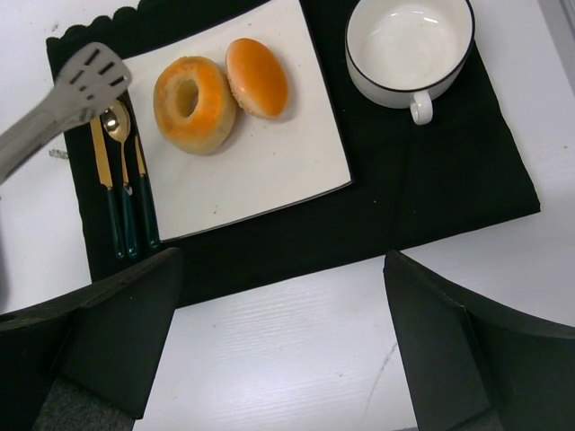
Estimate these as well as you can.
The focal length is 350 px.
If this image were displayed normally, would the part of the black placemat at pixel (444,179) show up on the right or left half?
right
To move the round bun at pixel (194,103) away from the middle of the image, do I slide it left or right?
left
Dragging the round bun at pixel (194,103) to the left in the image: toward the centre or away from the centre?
away from the centre
